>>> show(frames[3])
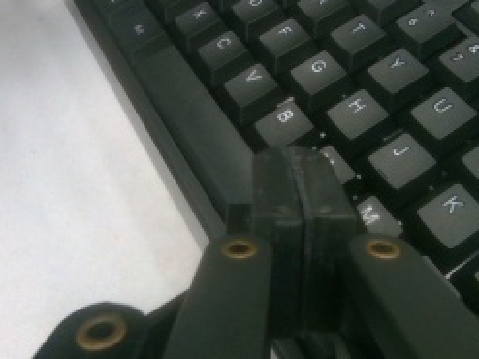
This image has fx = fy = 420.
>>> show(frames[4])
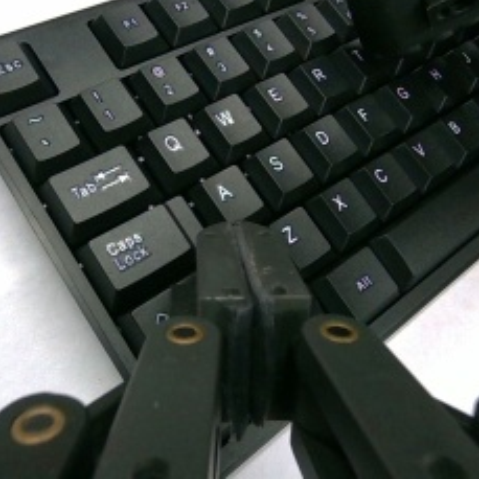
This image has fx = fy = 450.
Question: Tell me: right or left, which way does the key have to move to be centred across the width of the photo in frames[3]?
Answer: Left

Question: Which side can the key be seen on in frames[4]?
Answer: Left

